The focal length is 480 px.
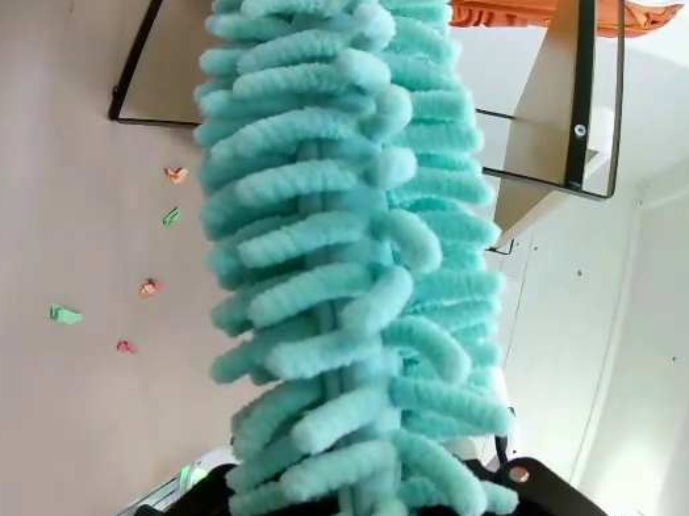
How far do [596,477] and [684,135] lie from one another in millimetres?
2432

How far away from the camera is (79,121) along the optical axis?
29.5 cm

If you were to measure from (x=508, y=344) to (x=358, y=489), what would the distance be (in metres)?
3.53

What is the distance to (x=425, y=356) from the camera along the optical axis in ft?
0.29

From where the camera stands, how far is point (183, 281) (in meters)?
0.49

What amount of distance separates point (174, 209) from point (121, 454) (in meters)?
0.25

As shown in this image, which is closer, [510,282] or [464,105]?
[464,105]

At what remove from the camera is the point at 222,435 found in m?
0.67

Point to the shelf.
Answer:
(556,103)

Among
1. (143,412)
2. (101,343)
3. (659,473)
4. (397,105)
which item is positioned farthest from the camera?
(659,473)

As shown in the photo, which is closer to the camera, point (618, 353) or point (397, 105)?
point (397, 105)

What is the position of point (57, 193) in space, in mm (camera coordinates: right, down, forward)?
(-201, -47, 289)

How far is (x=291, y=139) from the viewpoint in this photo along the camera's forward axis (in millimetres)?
88

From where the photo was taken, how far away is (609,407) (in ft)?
9.84

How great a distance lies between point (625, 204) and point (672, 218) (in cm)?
66.3

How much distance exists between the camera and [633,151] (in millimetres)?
2584

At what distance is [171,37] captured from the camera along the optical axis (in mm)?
372

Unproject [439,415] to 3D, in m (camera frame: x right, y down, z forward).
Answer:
(0.018, 0.030, 0.086)
